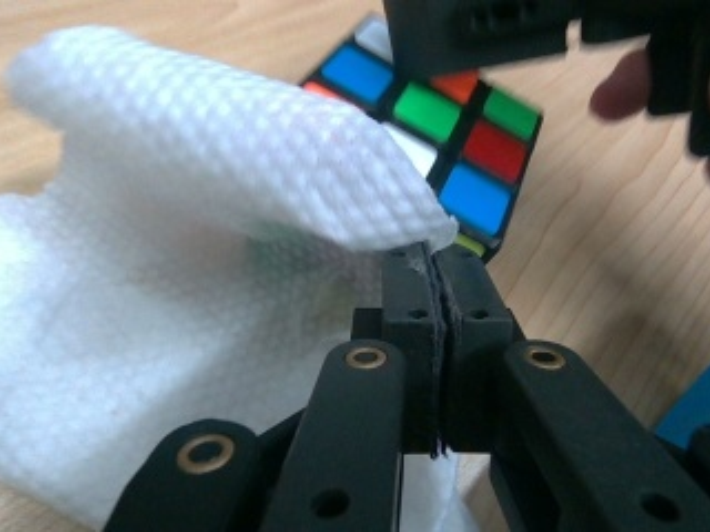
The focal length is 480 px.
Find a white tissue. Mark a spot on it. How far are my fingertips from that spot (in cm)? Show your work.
Where the fingertips would meet: pixel (402, 245), depth ≈ 10.8 cm
White tissue: pixel (118, 322), depth ≈ 11.9 cm
Ahead = object depth - fingertip depth = 11.9 - 10.8 = 1.1 cm
Right of the fingertips ≈ -7.0 cm
Down from the fingertips ≈ 1.8 cm
Straight-line distance = √(ahead² + right² + down²) = √(1.1² + (-7.0)² + 1.8²) = 7.3 cm
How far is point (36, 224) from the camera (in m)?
0.125
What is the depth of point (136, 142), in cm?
10.6
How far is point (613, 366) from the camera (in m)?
0.168
